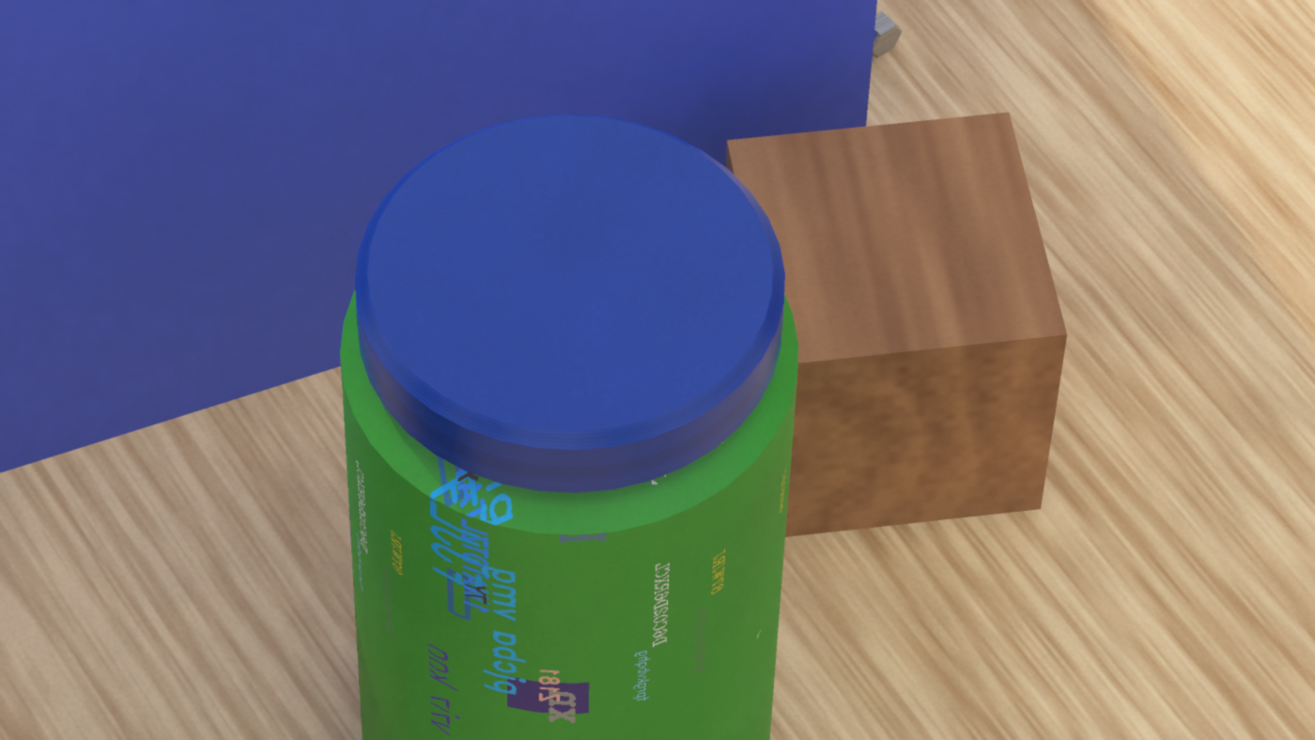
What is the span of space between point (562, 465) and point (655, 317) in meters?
0.028

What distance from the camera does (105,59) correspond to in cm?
77.3

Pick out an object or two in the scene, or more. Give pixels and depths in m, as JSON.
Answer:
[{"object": "block", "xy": [911, 320], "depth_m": 0.808}]

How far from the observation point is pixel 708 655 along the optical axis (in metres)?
0.726

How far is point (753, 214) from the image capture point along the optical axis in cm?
69.8

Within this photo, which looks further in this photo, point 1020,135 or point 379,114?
point 1020,135

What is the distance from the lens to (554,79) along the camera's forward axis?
0.826m

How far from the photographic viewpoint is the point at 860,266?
815 mm

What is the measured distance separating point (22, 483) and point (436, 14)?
0.128 m

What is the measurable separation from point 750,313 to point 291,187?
0.519 feet

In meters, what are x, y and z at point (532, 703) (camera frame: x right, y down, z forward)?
(-0.020, 0.054, 0.722)

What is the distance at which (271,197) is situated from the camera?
0.820 meters

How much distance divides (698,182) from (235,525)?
17.6 cm

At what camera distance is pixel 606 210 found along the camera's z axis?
2.291 feet

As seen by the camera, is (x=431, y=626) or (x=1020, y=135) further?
(x=1020, y=135)

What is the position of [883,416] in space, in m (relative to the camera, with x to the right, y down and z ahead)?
(0.042, 0.009, 0.818)

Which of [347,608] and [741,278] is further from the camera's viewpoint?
[347,608]

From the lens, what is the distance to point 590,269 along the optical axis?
2.267 ft
